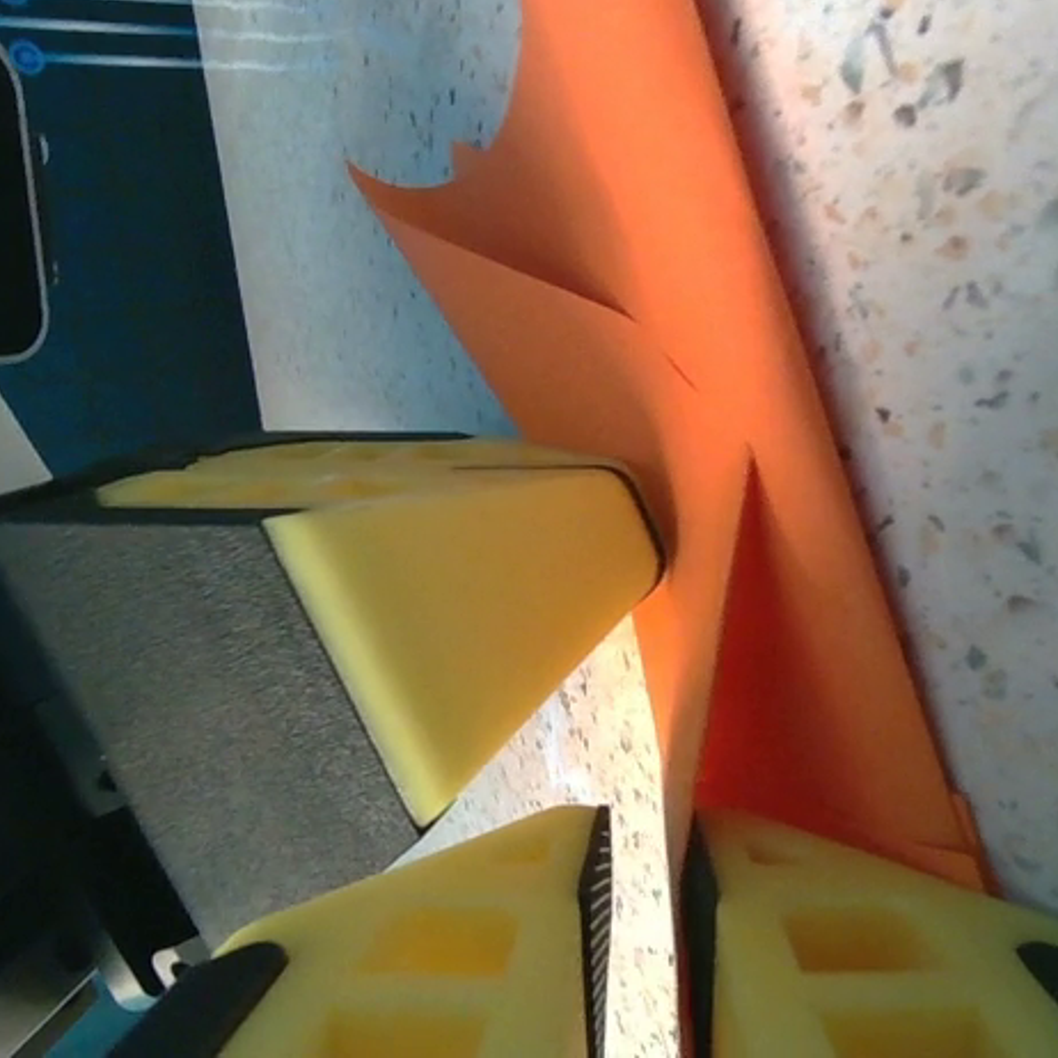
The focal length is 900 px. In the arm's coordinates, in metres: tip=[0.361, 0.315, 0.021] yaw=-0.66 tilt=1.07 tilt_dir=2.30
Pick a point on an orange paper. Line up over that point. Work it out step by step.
Orange paper: at (594, 255)
Where the gripper would land: (743, 815)
Gap right in the image ≈ -0.032 m
Gap up in the image ≈ 0.059 m
Image right, in the arm's axes = (cos(yaw), sin(yaw)) = (cos(-0.66), sin(-0.66)) = (0.790, -0.613)
Image up, in the arm's axes = (-sin(yaw), cos(yaw)) = (0.613, 0.790)
Move = gap right × image right + gap up × image up = -0.032 × (0.790, -0.613) + 0.059 × (0.613, 0.790) = (0.011, 0.066) m
Goal = tip + move = (0.361, 0.315) + (0.011, 0.066) = (0.372, 0.381) m
Length of the move = √(0.011² + 0.066²) = 0.067 m
Lined up before moving (within 0.02 m)? 0.067 ≥ 0.02, so no
